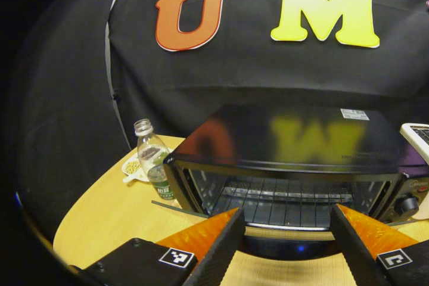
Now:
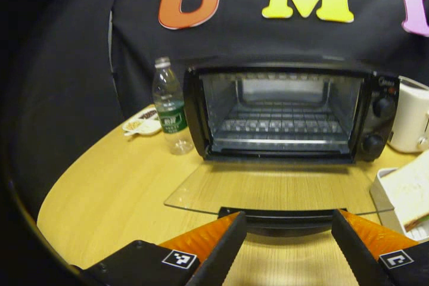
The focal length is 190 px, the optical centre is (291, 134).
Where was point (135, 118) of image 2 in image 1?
[134, 157]
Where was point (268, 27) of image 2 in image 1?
[278, 53]
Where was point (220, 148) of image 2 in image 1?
hidden
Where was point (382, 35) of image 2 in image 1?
[412, 64]
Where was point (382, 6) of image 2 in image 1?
[412, 27]
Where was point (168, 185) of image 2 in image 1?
hidden
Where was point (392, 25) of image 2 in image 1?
[423, 51]
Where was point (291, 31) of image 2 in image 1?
[305, 58]
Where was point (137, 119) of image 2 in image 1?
[136, 158]
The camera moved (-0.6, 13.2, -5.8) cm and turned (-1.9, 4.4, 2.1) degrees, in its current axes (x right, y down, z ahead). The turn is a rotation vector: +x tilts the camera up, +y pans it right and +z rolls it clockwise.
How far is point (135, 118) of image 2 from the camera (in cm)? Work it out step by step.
Same point in image 1: (134, 157)
Lens distortion: too large to triangulate
Depth: about 41.1 cm
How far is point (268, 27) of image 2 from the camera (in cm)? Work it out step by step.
Same point in image 1: (278, 53)
Lens distortion: too large to triangulate
Depth: about 56.2 cm
